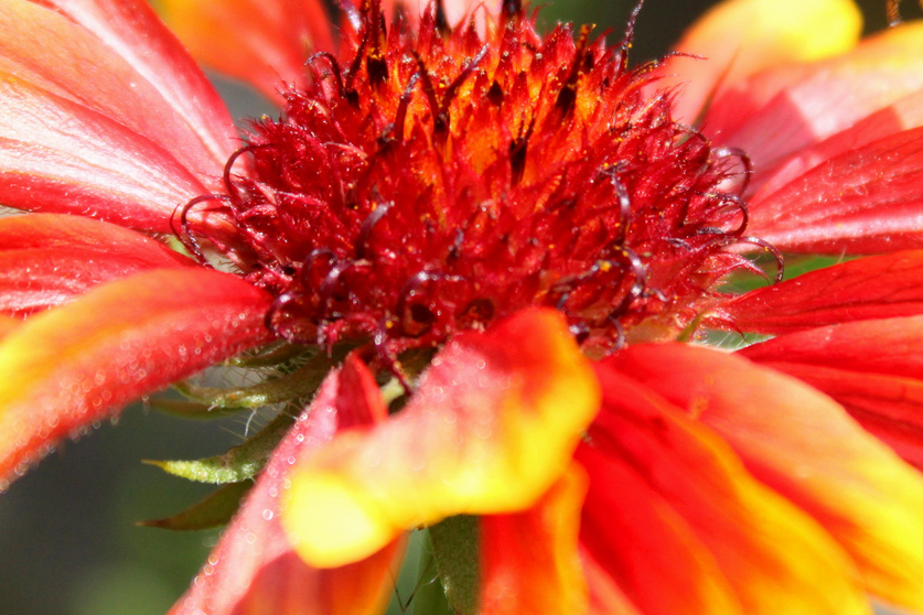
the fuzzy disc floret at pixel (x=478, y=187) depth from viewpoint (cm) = 9
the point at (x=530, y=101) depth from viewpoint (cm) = 10
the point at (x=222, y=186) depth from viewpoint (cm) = 9
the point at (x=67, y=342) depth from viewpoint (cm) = 8
